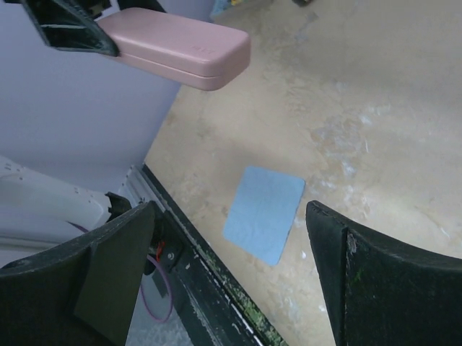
Q1. I need to line up with the pink case at column 199, row 54. How far sideways? I need it in meters. Round it. Reply in plain English.
A1. 0.03 m left.

Q2. Is the light-blue cloth at column 268, row 194 within a radius of 0.8 m around the gripper fingertips? Answer yes or no.
A2. yes

Q3. From the tips of the fingers, how far forward along the approach axis is the pink case at column 199, row 54? I need it in meters. Round it. Reply in plain English.
A3. Approx. 0.15 m.

